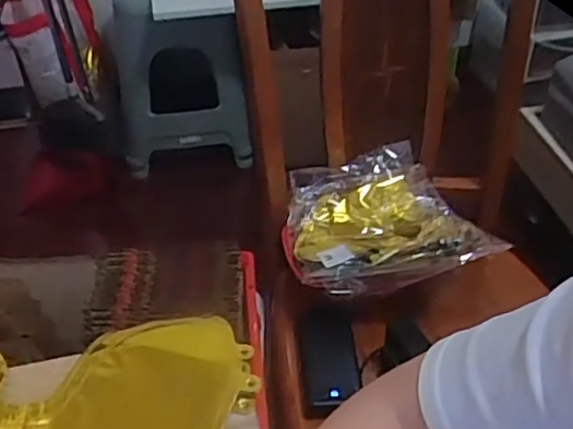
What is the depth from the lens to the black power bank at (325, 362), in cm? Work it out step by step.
Edge pixels: (316, 307), (327, 415)
Real size across the view ≈ 14.3 cm
Size in the image = √((327 - 316)² + (415 - 307)²) = 109 px
Focal length ≈ 670 px
Depth = focal length · real size / size in the image = 670 · 14.3 / 109 = 87.9 cm
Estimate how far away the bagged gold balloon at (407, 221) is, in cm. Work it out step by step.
Edge pixels: (299, 280), (483, 230)
Real size across the view ≈ 28.0 cm
Size in the image = √((483 - 299)² + (280 - 230)²) = 191 px
Depth = focal length · real size / size in the image = 670 · 28.0 / 191 = 98.2 cm
